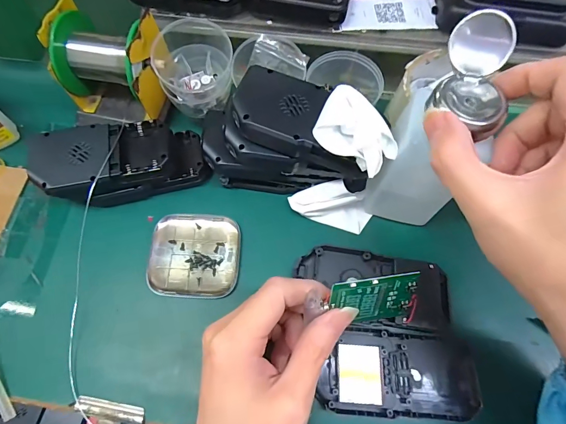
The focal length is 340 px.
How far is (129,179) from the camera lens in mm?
264

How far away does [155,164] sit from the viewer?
0.882 ft

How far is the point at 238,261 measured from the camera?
0.908ft

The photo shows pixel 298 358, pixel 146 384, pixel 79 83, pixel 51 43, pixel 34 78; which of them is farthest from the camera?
pixel 34 78

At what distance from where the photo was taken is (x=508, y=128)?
0.204 meters

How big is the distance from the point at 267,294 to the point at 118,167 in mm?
162

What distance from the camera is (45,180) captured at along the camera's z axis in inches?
9.94

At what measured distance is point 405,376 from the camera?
0.825ft

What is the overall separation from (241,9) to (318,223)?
20.3cm

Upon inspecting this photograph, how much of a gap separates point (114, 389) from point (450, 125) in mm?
280

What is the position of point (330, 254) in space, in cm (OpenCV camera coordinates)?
(3.8, 3.5, 28.2)

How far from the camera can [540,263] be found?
166 mm

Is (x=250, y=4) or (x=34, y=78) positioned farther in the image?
(x=34, y=78)

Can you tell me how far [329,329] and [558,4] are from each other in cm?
31.6

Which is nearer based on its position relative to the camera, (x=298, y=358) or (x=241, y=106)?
(x=298, y=358)

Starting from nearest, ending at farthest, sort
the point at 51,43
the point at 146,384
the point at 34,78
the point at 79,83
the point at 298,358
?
the point at 298,358
the point at 146,384
the point at 51,43
the point at 79,83
the point at 34,78

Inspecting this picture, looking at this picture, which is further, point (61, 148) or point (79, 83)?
point (79, 83)

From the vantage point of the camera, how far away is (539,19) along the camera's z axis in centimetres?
28.9

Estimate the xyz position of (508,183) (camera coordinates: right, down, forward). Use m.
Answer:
(0.104, -0.013, 0.166)

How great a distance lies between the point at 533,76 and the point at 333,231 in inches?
6.48

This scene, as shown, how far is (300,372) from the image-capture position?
7.61 inches

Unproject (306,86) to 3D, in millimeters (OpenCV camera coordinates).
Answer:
(17, -95, 256)
